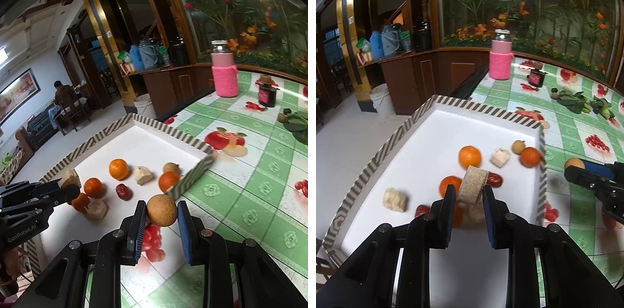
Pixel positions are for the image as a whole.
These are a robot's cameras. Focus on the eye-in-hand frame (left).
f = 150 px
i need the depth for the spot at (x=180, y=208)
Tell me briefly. Roughly 4.1 inches from the viewpoint.
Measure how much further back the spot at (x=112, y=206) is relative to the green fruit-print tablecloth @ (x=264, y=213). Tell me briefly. The gap is 2.8 inches.
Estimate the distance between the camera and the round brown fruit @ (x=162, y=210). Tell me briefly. Maybe 4.2 inches.
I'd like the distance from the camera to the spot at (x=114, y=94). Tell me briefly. The spot at (x=114, y=94) sits about 157.0 inches away.
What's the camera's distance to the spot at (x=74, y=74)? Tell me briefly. Somewhere near 143.5 inches.
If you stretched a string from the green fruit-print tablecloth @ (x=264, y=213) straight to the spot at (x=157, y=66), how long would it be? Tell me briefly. Just about 63.6 inches.
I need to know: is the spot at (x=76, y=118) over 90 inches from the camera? yes
